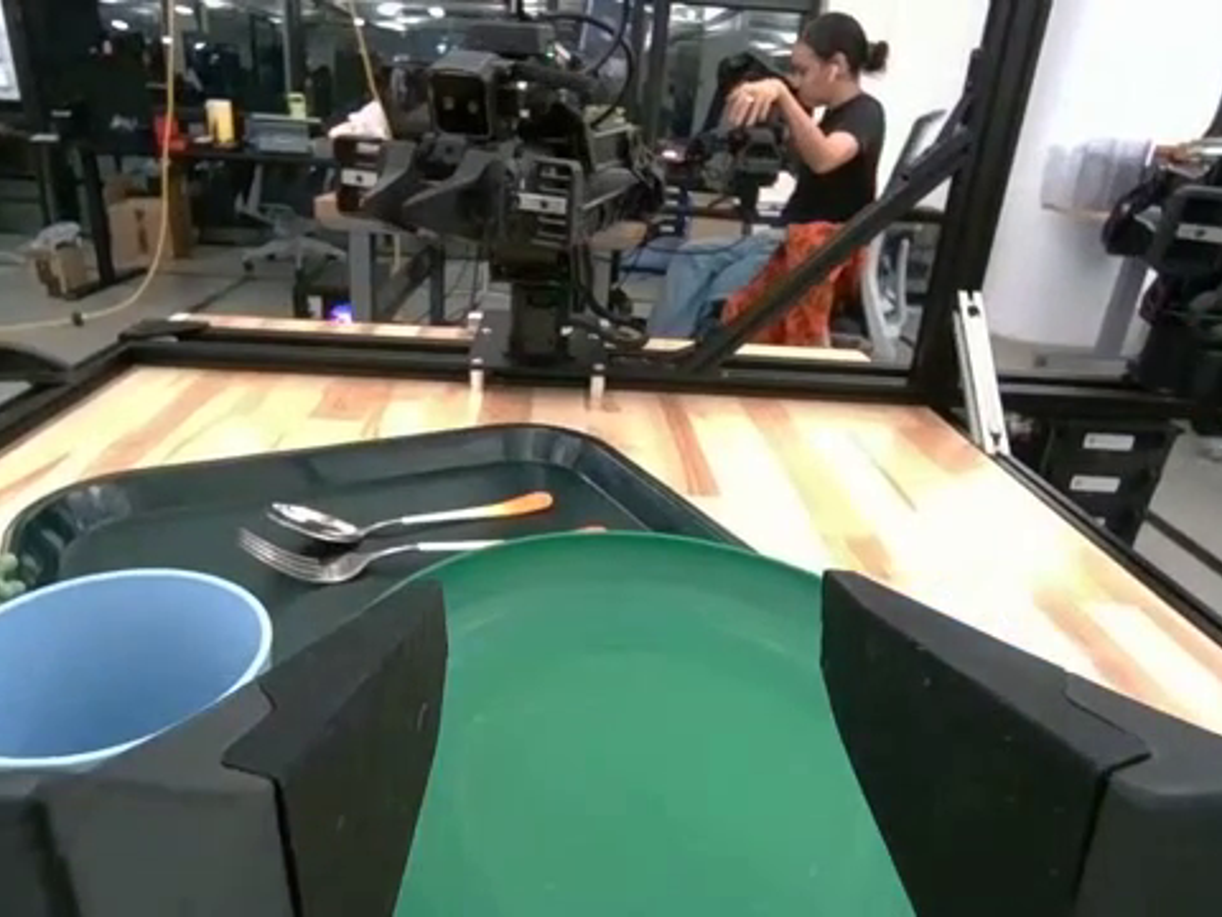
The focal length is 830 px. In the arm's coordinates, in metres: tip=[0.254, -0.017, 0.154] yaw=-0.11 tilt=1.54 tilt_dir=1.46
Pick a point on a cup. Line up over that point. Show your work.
Cup: at (87, 671)
Where the gripper would land: below the picture
Gap right in the picture ≈ -0.137 m
Gap up in the picture ≈ 0.098 m
Picture right, in the arm's axes = (cos(yaw), sin(yaw)) = (cos(-0.11), sin(-0.11)) = (0.994, -0.110)
Picture up, in the arm's axes = (-sin(yaw), cos(yaw)) = (0.110, 0.994)
Move = gap right · picture right + gap up · picture up = -0.137 · (0.994, -0.110) + 0.098 · (0.110, 0.994) = (-0.125, 0.112) m
New position = tip + move = (0.254, -0.017) + (-0.125, 0.112) = (0.129, 0.095) m
Length of the move = √((-0.125)² + 0.112²) = 0.168 m
Lined up to begin with (within 0.02 m)? 0.168 ≥ 0.02, so no
